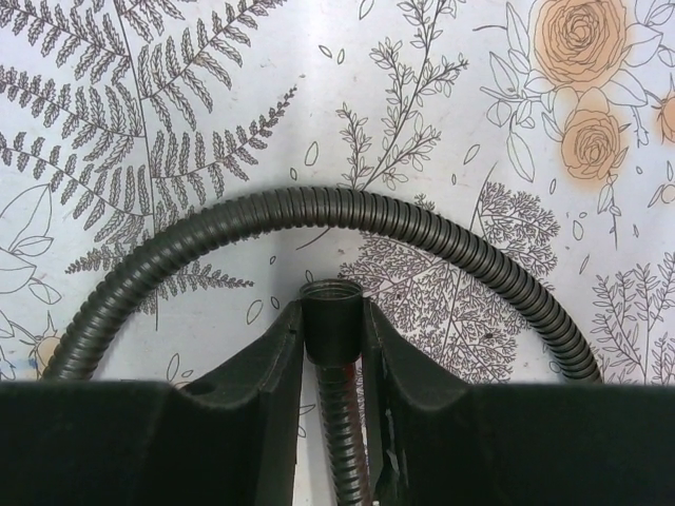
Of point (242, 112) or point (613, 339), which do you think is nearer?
point (242, 112)

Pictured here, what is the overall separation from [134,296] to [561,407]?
0.428ft

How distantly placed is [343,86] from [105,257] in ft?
0.324

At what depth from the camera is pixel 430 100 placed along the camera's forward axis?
14.7 cm

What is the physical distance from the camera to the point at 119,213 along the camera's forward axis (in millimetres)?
136

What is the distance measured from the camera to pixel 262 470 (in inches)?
2.59

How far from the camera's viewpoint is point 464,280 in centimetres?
16.3

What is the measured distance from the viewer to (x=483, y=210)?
158 millimetres

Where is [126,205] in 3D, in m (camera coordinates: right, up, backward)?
(-0.070, 0.017, -0.136)

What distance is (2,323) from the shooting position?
13.7 cm

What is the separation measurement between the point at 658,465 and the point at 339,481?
14.0 cm

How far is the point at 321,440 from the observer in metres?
0.165

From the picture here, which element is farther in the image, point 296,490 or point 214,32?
point 296,490

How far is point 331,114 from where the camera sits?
0.465ft

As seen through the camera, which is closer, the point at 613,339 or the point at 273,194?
the point at 273,194

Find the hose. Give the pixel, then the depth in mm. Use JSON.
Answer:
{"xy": [316, 205], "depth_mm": 138}

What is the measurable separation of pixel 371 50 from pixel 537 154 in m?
0.074

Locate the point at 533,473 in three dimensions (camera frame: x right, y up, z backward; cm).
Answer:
(1.4, -1.6, -3.0)
